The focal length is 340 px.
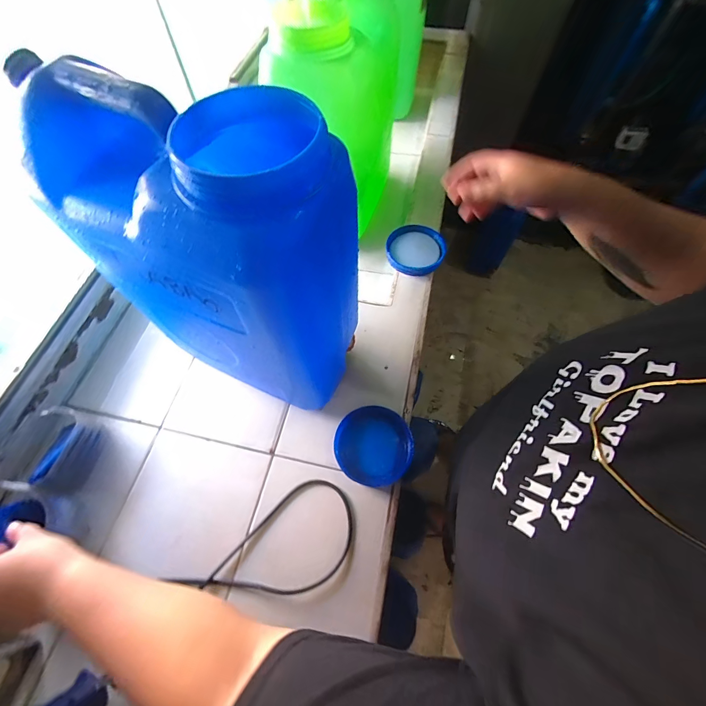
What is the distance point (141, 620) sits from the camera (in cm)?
28.3

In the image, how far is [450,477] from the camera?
1.266 m

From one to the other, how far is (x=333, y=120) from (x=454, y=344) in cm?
110.1

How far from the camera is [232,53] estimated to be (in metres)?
1.137

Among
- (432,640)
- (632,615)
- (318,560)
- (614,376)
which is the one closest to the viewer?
(632,615)

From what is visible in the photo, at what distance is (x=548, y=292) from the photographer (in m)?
1.677

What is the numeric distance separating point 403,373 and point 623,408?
1.287 feet

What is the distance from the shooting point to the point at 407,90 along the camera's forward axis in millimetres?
928

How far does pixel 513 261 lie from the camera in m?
1.689

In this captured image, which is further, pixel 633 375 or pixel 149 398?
pixel 149 398

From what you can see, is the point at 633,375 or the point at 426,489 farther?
the point at 426,489

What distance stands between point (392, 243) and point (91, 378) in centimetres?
62.1

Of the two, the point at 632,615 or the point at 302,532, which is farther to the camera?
the point at 302,532

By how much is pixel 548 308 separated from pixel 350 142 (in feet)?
4.639

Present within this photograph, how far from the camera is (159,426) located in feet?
1.848

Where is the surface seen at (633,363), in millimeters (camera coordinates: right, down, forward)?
(190, 7, 227)

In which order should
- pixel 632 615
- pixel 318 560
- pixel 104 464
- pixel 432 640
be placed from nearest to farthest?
pixel 632 615 < pixel 318 560 < pixel 104 464 < pixel 432 640

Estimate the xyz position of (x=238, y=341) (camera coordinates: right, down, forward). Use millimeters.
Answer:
(-126, -13, 368)

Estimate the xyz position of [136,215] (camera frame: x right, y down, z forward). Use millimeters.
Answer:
(-175, -112, 272)

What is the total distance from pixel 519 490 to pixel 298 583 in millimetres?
356

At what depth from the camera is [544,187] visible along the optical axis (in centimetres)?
34.5

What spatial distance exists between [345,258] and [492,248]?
5.161 feet

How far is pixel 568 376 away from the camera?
26.7cm
